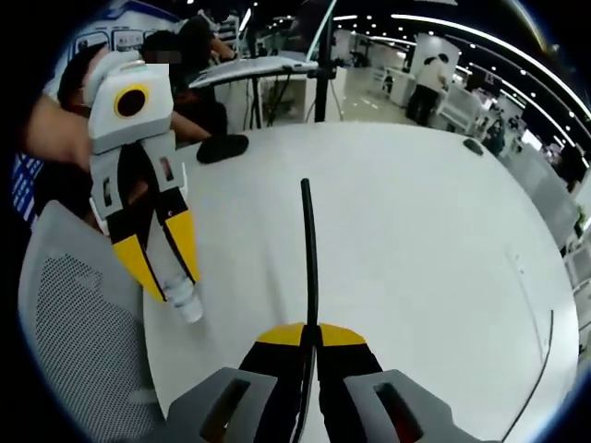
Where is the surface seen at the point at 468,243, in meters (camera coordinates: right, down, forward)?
(0.265, 0.022, 0.233)

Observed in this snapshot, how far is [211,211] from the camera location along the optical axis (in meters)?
0.241

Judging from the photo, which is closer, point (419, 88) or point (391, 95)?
point (419, 88)

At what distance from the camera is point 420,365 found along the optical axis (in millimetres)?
138

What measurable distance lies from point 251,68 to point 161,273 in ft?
1.276

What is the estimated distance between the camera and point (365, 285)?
193 millimetres

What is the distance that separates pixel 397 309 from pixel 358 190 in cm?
17.5

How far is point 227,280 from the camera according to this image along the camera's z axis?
18.8cm

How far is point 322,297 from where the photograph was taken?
0.184 metres

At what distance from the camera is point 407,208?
0.869 feet

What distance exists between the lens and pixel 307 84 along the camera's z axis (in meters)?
1.340

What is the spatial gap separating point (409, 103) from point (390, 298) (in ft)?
11.885

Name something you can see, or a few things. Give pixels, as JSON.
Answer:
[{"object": "cable", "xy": [310, 240]}]

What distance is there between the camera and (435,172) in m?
0.339

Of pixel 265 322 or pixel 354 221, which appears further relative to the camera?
pixel 354 221

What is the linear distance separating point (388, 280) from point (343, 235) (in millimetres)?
74

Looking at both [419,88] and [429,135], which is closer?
[429,135]

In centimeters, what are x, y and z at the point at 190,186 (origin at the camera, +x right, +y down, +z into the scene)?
(-18.0, -6.8, 26.9)
